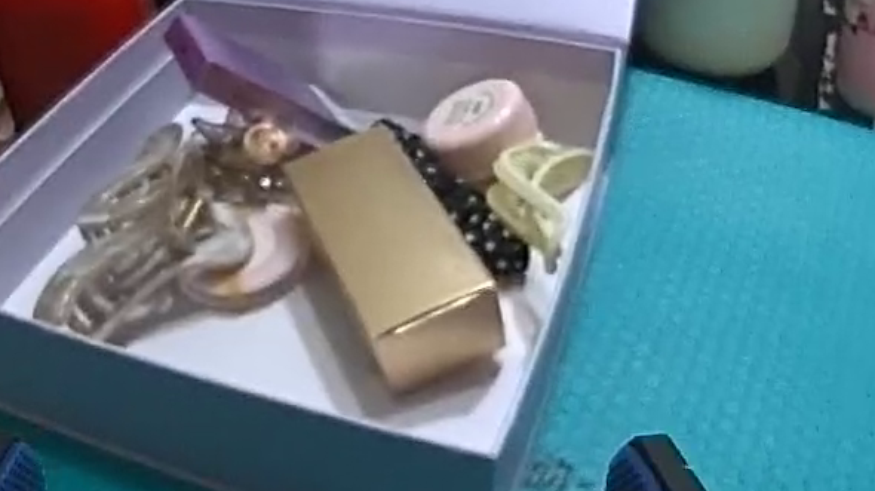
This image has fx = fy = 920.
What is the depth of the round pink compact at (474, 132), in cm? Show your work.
Real size ≈ 4.6 cm
Endpoints: (442, 162), (521, 90)
Apparent size = √((521 − 442)² + (162 − 90)²) = 107 px
Distance = focal length × real size ÷ apparent size = 920 × 4.6 ÷ 107 = 39.6 cm
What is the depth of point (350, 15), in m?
0.42
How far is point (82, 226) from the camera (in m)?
0.34
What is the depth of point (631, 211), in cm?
37.5
